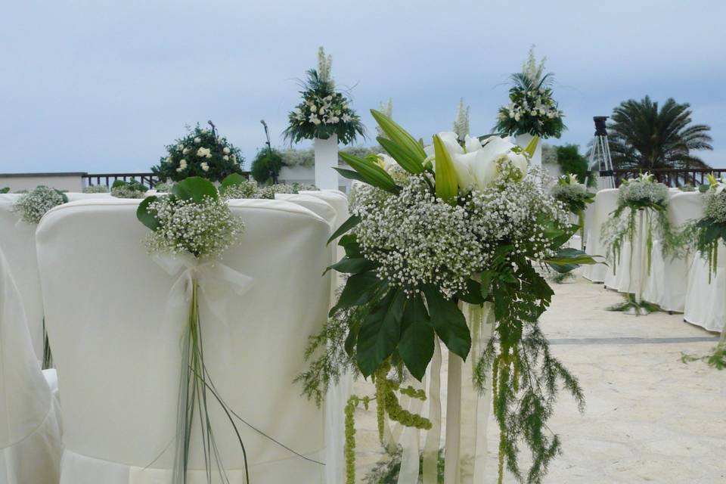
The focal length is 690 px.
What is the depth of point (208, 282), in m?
1.262
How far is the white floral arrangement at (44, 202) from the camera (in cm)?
266.2
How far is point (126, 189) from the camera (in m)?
4.951
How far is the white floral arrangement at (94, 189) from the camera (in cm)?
652.0
